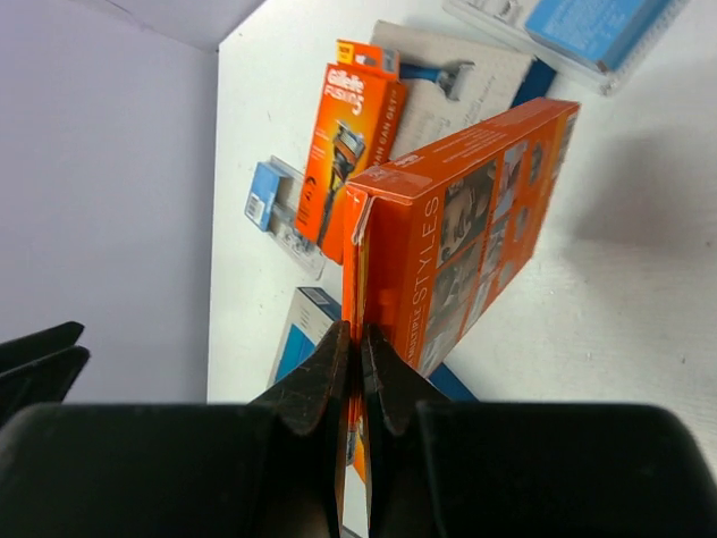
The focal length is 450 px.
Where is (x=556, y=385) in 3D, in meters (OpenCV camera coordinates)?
(0.141, 0.083, 0.317)

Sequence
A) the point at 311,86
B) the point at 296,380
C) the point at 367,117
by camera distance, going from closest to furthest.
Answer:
1. the point at 296,380
2. the point at 367,117
3. the point at 311,86

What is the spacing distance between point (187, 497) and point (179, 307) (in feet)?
2.722

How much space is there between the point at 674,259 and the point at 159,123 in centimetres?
78.5

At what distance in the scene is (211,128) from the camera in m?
0.844

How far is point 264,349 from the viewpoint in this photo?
633mm

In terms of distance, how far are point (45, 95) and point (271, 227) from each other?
0.414 m

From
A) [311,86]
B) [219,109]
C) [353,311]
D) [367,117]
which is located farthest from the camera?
[219,109]

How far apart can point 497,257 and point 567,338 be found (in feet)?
0.477

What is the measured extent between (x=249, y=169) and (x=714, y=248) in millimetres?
597

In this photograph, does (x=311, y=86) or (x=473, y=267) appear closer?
(x=473, y=267)

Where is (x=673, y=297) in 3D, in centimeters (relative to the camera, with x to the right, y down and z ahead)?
(18.8, 1.7, 26.5)

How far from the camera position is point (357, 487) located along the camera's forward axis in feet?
1.544

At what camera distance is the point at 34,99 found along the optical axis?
25.92 inches

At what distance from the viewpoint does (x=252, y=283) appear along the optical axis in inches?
26.34

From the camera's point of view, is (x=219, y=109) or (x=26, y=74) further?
(x=219, y=109)

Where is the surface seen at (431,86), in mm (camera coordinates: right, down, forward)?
(61, -152, 372)

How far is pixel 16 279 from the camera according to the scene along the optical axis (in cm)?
64.2

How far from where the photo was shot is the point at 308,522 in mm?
63

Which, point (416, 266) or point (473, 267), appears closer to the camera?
point (416, 266)

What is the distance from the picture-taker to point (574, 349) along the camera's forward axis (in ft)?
1.011

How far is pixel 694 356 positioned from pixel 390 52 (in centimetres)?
30.9

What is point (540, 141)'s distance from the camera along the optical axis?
195 mm
